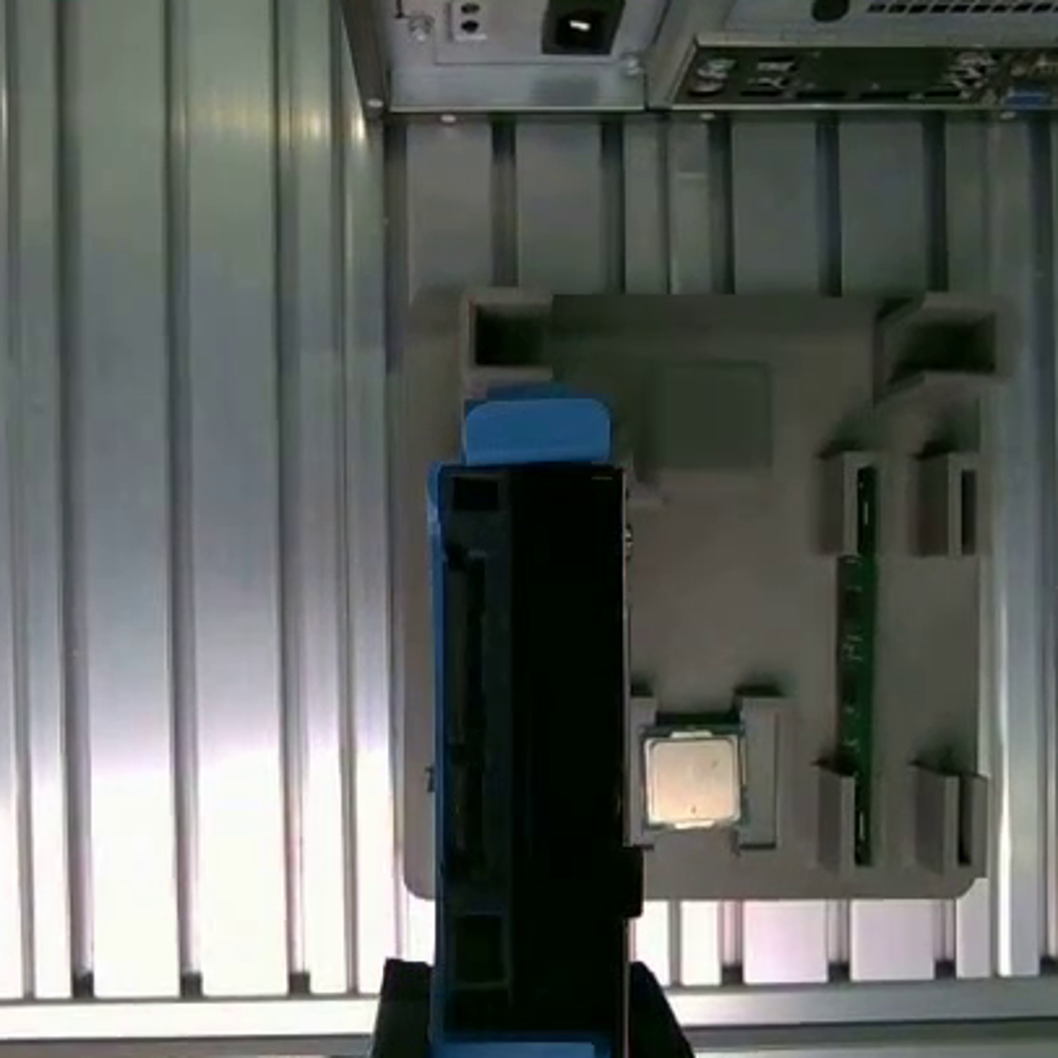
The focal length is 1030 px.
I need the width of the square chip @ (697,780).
About 1.3 inches
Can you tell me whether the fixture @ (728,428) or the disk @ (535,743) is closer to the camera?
The disk
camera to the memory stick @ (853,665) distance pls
About 14.3 inches
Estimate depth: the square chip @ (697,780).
About 14.1 inches
